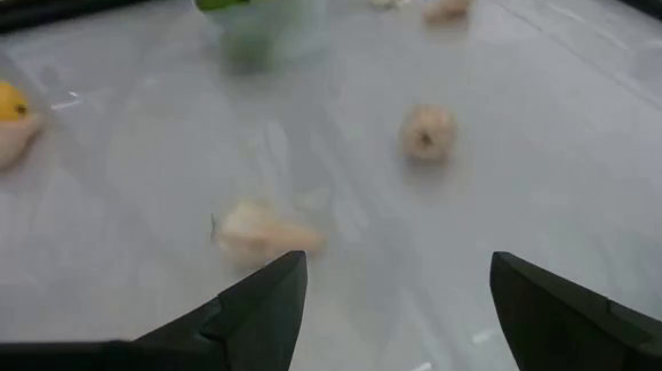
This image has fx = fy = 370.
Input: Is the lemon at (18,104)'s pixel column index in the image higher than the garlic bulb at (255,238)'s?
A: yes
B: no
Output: B
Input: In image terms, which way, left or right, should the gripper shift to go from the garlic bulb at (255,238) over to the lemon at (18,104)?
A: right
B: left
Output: B
